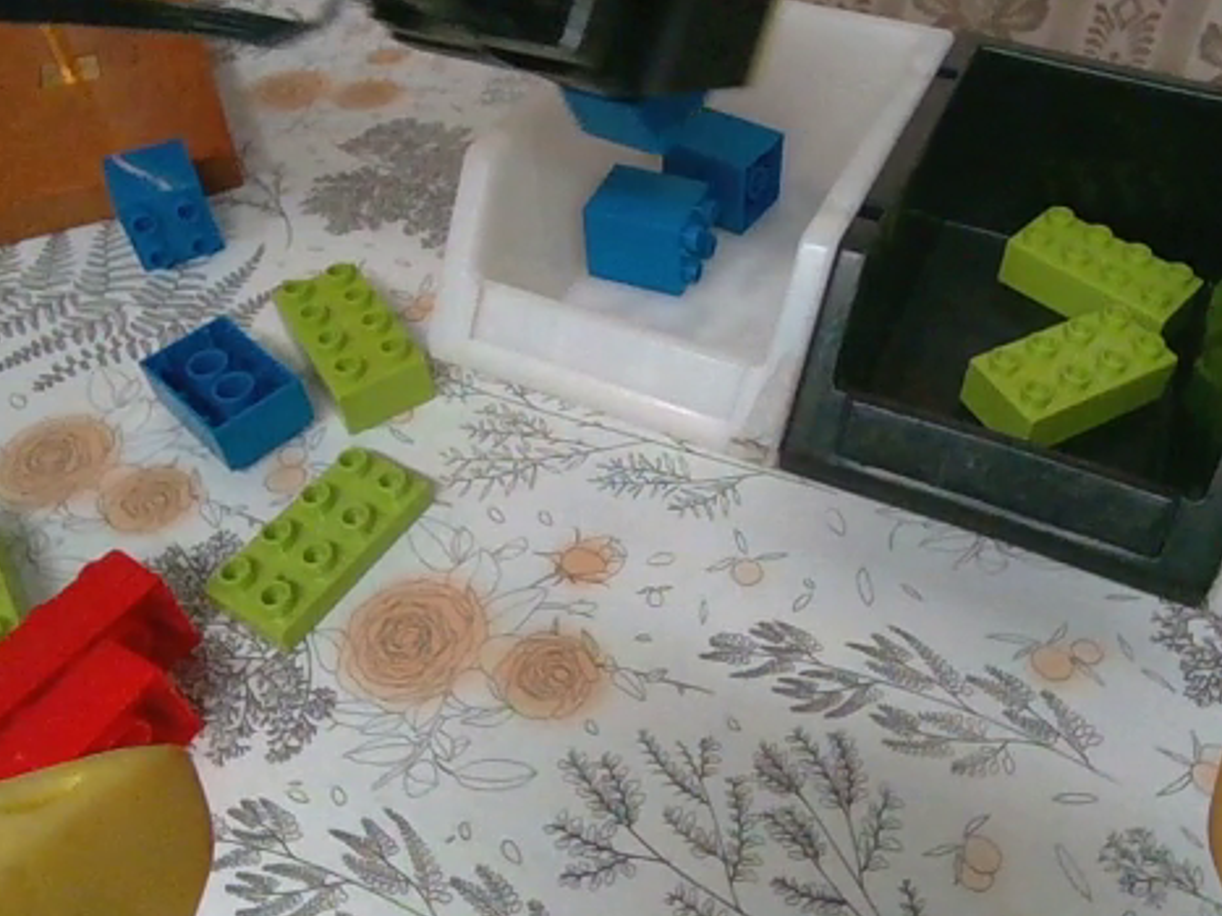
> Which of the long lime brick at (357, 341) or the black rectangular plastic bin at (1189, 168) would throw a shadow covering more area if both stood equally far from a single light?
the black rectangular plastic bin
> If the image is revealed gradually from the bottom up, which of the lime eight-stud brick at (310, 556) or the blue brick at (228, 391) appears first?
the lime eight-stud brick
